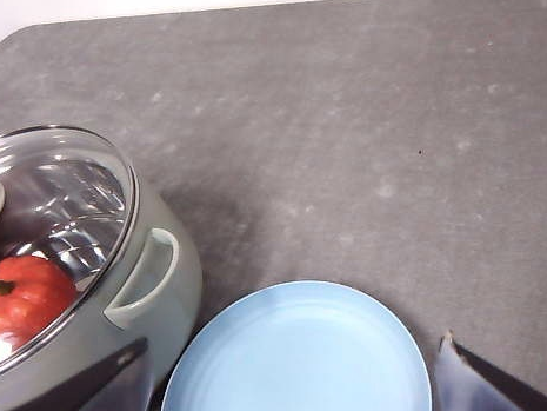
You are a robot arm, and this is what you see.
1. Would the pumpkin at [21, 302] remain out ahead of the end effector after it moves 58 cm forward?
no
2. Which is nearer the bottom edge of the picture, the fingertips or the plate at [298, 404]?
the plate at [298, 404]
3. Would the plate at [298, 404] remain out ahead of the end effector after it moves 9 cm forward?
yes
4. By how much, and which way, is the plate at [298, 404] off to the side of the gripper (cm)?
right 0.3 cm
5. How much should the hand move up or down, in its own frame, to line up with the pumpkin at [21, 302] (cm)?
down 10.7 cm
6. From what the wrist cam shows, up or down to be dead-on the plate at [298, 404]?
down
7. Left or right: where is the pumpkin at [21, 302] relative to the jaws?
left
